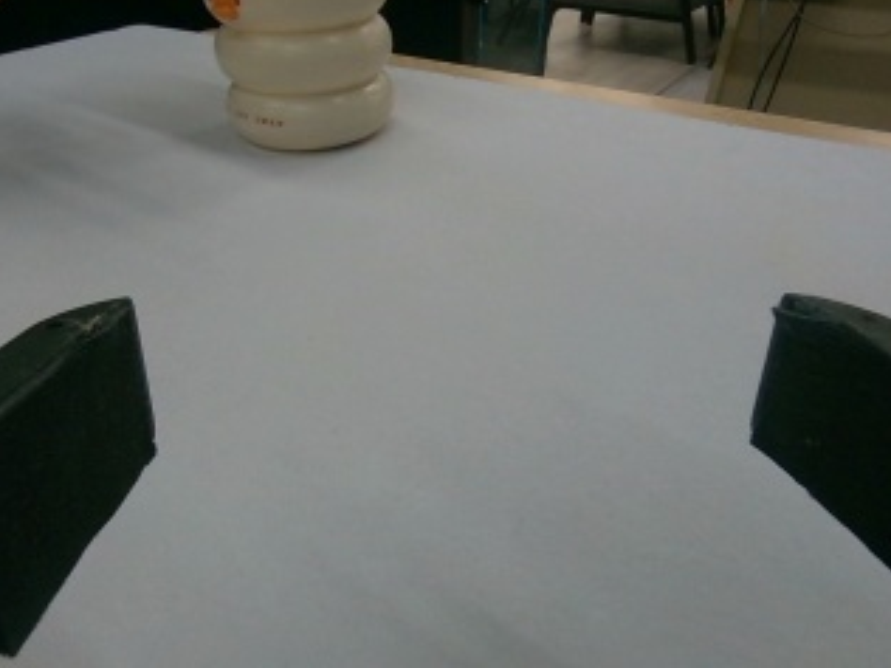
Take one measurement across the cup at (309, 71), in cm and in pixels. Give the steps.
Physical size ≈ 9.1 cm
Edge pixels: (224, 71), (384, 71)
Size in pixels = 384 − 224 = 160 px
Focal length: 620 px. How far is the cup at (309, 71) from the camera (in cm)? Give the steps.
Depth = focal length × physical size / size in pixels = 620 × 9.1 / 160 = 35.3 cm
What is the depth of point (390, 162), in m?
0.349
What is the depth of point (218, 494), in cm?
17.0
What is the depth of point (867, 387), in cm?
7.4
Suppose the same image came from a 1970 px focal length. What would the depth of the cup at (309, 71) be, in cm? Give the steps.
Depth = focal length × physical size / size in pixels = 1970 × 9.1 / 160 = 112.0 cm
